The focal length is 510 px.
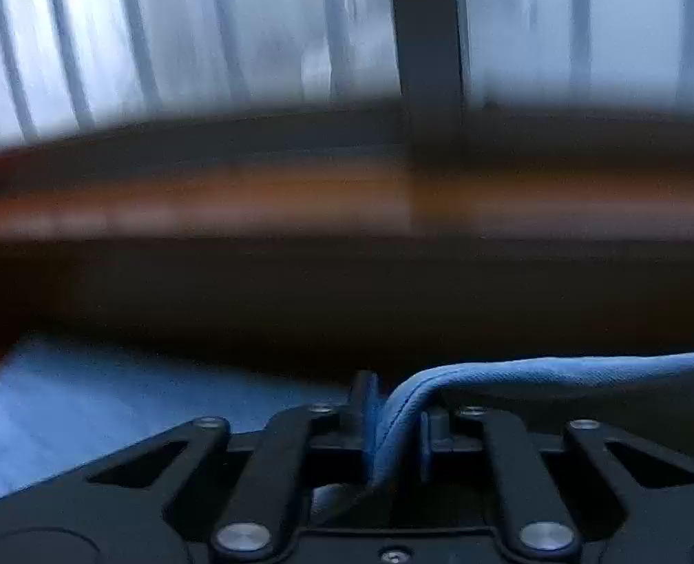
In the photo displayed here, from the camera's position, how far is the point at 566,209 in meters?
0.264

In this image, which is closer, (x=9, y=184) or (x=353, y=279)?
(x=353, y=279)

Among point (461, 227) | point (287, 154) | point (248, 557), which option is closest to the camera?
point (248, 557)

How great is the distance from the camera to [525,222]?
260 mm

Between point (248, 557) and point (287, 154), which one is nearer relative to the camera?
point (248, 557)

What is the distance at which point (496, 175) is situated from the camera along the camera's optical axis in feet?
1.020

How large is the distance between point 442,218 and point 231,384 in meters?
0.166

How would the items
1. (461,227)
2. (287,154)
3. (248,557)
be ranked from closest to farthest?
(248,557), (461,227), (287,154)

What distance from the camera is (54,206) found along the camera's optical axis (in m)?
0.394

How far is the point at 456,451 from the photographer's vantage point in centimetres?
9.2

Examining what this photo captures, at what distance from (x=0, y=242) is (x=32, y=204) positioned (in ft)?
0.211

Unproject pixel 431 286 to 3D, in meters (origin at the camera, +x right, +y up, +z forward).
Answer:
(0.045, -0.003, 0.274)

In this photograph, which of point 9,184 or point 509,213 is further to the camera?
point 9,184

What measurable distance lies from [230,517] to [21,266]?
393 millimetres

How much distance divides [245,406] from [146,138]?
23.8 centimetres

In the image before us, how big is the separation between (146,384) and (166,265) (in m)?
0.082

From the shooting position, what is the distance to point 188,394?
314mm

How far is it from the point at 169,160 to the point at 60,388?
0.200 metres

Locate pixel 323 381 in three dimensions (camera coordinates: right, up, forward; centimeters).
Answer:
(-1.5, -6.1, 31.1)

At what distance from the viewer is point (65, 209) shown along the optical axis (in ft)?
1.250

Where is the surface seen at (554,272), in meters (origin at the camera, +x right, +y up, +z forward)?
(0.108, 0.004, 0.252)

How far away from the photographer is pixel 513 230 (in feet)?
0.838

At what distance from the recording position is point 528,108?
29.3cm
